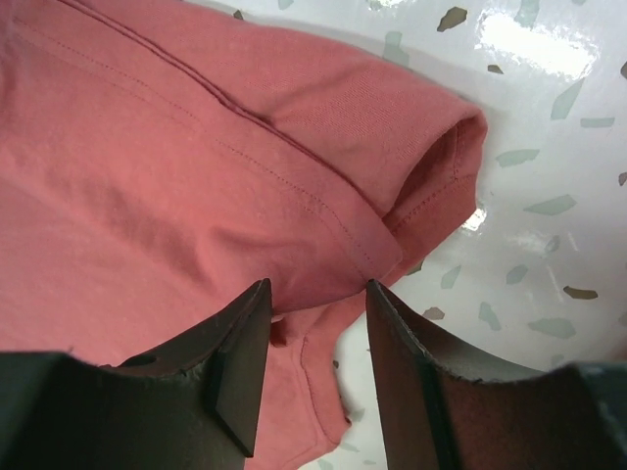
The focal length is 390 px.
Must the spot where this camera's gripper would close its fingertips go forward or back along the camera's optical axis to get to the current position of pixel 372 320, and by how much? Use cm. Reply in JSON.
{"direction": "back", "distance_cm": 2.0}

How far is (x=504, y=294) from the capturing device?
0.181 m

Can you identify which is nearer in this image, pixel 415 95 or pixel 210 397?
pixel 210 397

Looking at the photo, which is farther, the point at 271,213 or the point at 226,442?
the point at 271,213

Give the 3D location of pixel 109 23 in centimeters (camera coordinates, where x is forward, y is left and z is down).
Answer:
(15.4, 8.6, -8.8)

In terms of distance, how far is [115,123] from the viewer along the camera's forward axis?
17.6 centimetres

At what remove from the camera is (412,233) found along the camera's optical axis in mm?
164

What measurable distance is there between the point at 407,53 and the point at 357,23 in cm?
2.1

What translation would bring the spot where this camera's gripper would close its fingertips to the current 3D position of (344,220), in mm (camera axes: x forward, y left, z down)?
(10, -11, -26)

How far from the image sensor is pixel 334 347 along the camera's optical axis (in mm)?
223

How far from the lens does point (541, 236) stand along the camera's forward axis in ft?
0.535

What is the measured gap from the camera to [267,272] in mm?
171

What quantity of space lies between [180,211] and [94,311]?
5.12 inches

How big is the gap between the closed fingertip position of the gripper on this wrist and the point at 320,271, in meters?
0.017

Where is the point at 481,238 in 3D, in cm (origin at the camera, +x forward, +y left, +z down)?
(17.0, -7.1, -0.1)

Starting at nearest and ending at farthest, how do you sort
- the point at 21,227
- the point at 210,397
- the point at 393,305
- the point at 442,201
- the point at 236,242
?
the point at 210,397 → the point at 393,305 → the point at 442,201 → the point at 236,242 → the point at 21,227

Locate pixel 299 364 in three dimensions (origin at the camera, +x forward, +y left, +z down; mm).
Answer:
(231, 13, 74)

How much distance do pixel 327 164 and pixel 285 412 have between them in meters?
0.180

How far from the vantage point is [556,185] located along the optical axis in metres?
0.152

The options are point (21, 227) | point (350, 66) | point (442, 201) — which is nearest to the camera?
point (350, 66)

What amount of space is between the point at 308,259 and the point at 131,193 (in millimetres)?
95

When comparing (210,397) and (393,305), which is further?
(393,305)

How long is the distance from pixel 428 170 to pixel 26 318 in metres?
0.307

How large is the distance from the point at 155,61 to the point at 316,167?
0.080 metres

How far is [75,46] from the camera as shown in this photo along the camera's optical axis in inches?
6.28

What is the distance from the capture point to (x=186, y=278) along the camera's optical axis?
188mm

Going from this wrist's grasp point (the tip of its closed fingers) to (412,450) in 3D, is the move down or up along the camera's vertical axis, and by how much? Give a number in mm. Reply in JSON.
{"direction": "down", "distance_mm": 23}
